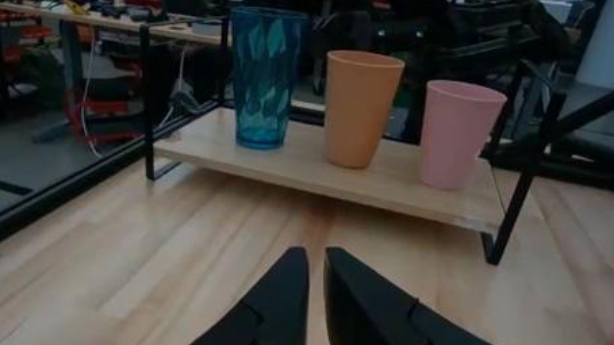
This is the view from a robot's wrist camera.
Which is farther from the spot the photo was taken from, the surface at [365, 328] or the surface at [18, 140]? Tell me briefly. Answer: The surface at [18, 140] is further.
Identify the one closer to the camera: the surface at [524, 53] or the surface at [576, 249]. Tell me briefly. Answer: The surface at [576, 249] is in front.
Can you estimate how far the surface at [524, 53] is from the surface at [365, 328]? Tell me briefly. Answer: ~73.4 cm
